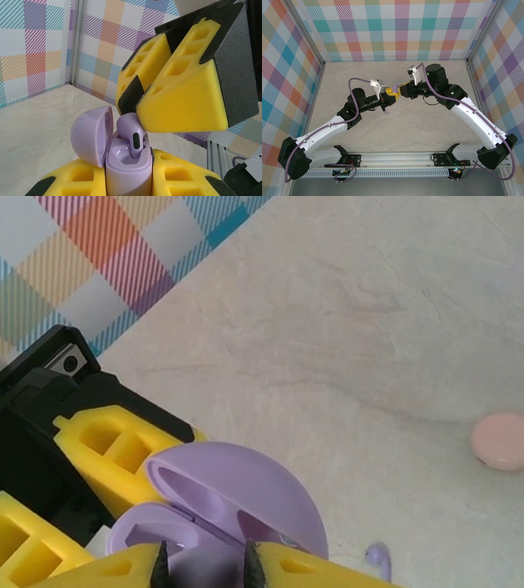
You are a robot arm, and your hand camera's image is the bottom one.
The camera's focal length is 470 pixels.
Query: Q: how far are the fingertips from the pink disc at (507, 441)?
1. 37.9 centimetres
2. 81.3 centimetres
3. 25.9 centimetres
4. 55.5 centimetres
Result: 1. 37.9 centimetres
